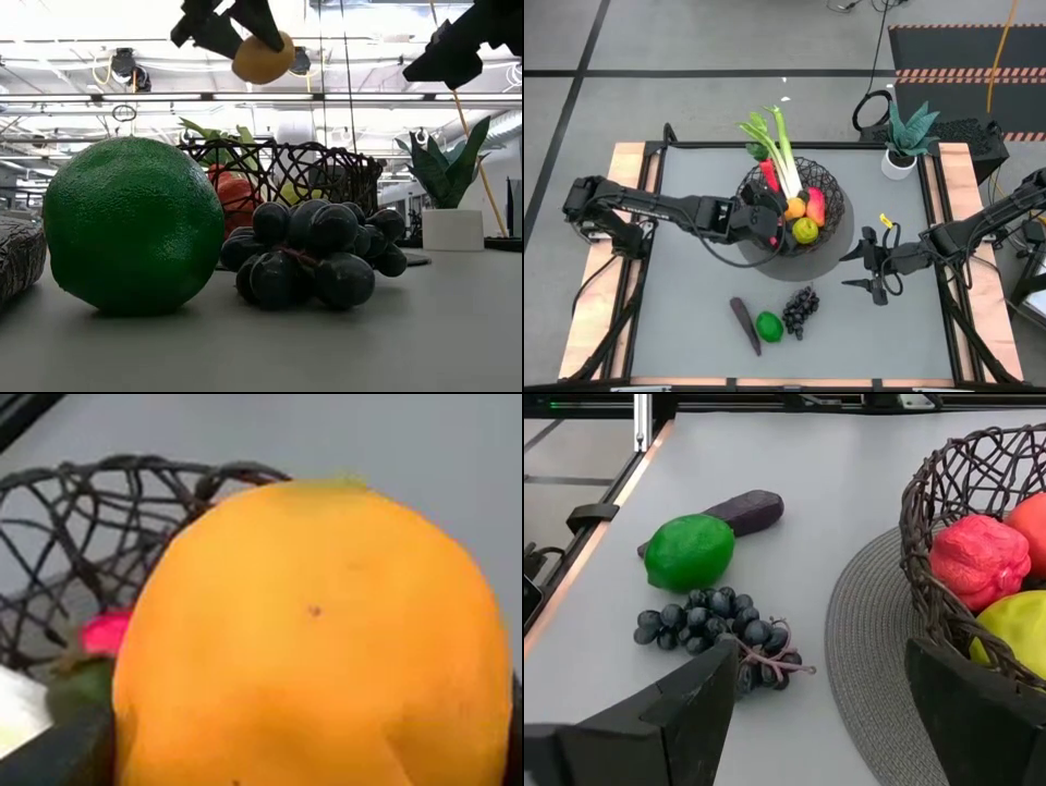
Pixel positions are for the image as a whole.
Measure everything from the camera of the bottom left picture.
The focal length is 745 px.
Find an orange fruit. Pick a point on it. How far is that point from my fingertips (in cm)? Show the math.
Where the fingertips would meet: pixel (295, 739), depth ≈ 11.0 cm
Orange fruit: pixel (312, 740), depth ≈ 8.0 cm
Forward = object depth − fingertip depth = 8.0 − 11.0 = -3.0 cm
Right of the fingertips ≈ -0.1 cm
Down from the fingertips ≈ -0.5 cm
Distance = √(forward² + right² + down²) = √((-3.0)² + (-0.1)² + (-0.5)²) = 3.0 cm
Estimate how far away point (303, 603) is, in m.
0.09
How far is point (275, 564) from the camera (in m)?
0.09
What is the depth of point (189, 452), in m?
0.48
